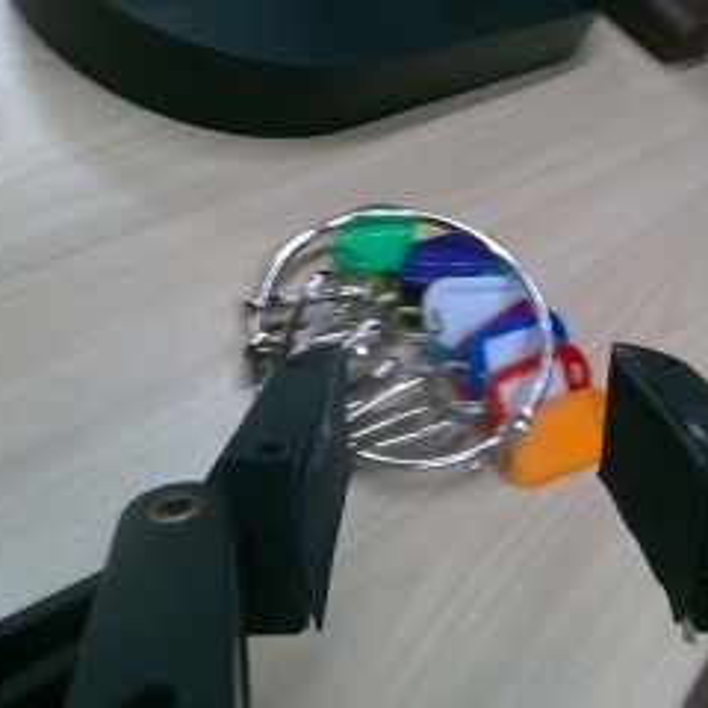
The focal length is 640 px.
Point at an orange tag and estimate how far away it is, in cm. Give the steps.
Pixel: (556, 449)
Edges: (544, 403), (567, 473)
Apparent size = sqrt((567 - 544)^2 + (473 - 403)^2) = 74 px
True size: about 2.1 cm
Distance = focal length * true size / apparent size = 640 * 2.1 / 74 = 18.2 cm
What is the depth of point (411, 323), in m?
0.19
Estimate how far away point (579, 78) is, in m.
0.32
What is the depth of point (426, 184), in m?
0.24
